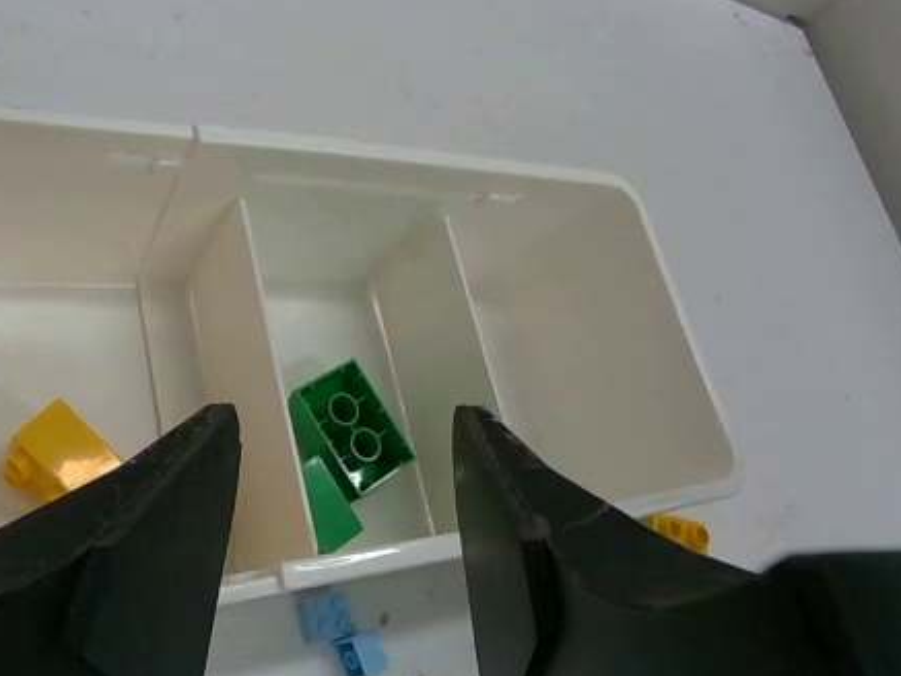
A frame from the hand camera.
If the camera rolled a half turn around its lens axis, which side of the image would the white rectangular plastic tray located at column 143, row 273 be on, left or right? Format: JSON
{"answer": "right"}

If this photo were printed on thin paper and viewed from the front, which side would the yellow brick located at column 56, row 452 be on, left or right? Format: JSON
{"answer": "left"}

